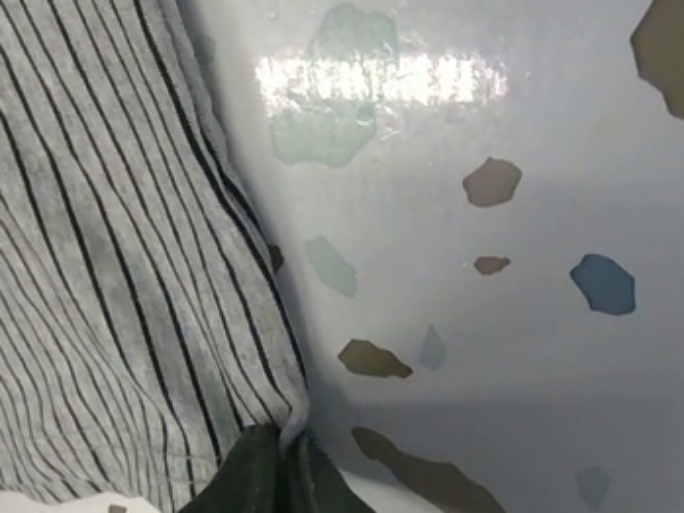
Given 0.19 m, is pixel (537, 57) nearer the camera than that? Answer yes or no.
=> Yes
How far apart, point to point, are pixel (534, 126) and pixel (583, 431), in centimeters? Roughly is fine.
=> It's about 5 cm.
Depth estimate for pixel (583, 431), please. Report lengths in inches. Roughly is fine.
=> It's roughly 5 in from the lens.
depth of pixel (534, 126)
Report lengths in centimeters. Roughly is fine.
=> 10 cm, roughly.
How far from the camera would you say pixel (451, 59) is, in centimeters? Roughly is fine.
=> Close to 10 cm.
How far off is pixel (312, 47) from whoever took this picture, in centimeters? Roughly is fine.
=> Depth: 11 cm.
